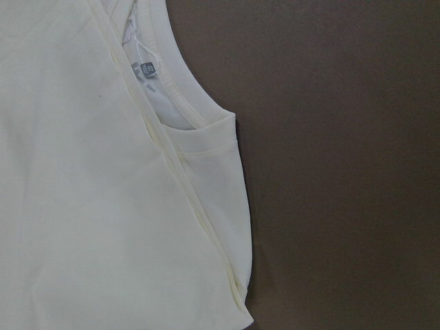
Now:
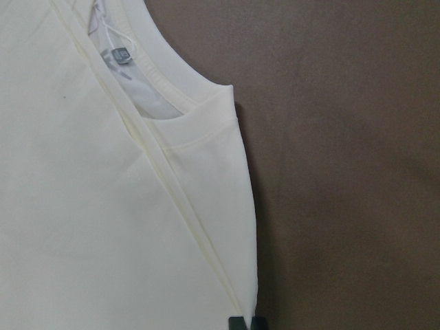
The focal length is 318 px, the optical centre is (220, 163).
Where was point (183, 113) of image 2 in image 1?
[195, 128]
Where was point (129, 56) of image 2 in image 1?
[154, 71]
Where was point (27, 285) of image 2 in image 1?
[66, 241]
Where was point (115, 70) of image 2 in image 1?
[142, 82]
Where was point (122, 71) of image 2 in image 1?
[148, 83]
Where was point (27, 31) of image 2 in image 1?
[70, 31]
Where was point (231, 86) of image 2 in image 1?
[234, 114]
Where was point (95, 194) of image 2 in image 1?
[122, 180]
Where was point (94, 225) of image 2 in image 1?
[120, 204]
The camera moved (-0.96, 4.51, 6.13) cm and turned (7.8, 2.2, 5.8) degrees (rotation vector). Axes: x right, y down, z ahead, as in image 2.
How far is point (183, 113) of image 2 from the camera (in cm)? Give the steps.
Match in image 1: (195, 128)
Lens distortion: small
Corrected for the turn = (195, 128) rotated by (-7.8, -2.2, -5.8) degrees = (182, 175)
Disparity in y = 175 - 113 = 62 px
Pixels from centre = 175 - 163 = 12 px
Depth = (focal length × move down - pixels from centre × move ahead) / disparity = (318 × 4.51 - 12 × 6.13) / 62 = (1434.18 - 73.56) / 62 = 1360.62 / 62 = 21.9 cm
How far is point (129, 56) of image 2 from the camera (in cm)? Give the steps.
Match in image 1: (154, 71)
Lens distortion: small
Corrected for the turn = (154, 71) rotated by (-7.8, -2.2, -5.8) degrees = (137, 123)
Disparity in y = 123 - 56 = 67 px
Pixels from centre = 123 - 163 = -40 px
Depth = (focal length × move down - pixels from centre × move ahead) / disparity = (318 × 4.51 - (-40) × 6.13) / 67 = (1434.18 - (-245.2)) / 67 = 1679.38 / 67 = 25.1 cm
